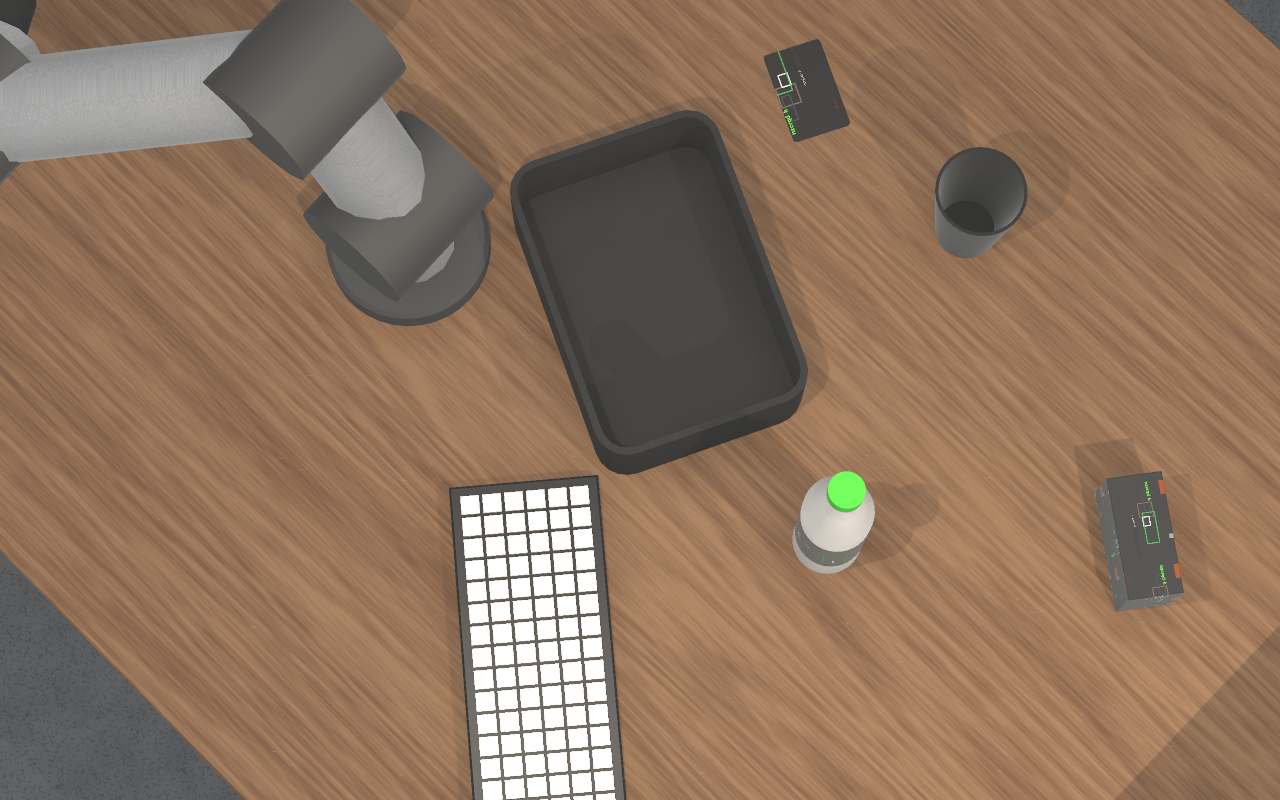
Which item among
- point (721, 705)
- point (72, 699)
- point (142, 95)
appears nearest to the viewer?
point (142, 95)

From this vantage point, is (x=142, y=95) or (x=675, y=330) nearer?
(x=142, y=95)

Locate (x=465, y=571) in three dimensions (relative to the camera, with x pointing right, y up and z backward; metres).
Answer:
(-0.150, -0.148, -2.494)

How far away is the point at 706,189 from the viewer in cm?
258.1

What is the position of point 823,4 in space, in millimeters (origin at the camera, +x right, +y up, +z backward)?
(166, 358, -2622)

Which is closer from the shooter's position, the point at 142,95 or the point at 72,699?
the point at 142,95

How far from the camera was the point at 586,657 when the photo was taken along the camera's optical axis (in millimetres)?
2476

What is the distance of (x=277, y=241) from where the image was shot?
2.571m

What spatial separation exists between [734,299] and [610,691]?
365 mm

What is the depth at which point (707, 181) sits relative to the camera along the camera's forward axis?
8.472 ft

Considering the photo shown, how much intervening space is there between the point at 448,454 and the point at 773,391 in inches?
11.42

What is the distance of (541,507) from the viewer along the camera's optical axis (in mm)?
2503

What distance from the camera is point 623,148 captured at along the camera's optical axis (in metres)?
2.533

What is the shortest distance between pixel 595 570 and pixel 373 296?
0.308 m

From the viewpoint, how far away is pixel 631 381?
100.09 inches

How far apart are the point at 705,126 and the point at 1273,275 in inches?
20.64

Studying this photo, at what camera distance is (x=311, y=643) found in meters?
2.494
